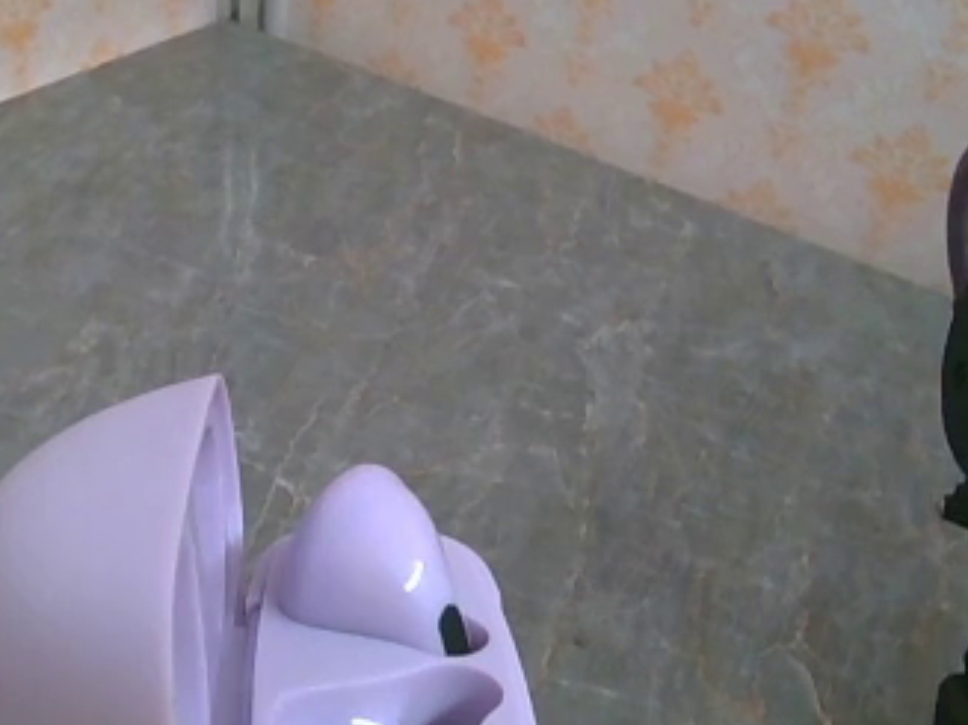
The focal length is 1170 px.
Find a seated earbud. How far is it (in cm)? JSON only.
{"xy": [362, 566], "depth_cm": 8.6}
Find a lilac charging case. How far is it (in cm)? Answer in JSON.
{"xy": [143, 685], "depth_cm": 6.2}
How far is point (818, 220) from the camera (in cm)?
71.8
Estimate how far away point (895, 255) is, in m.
0.699
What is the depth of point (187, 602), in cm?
6.9
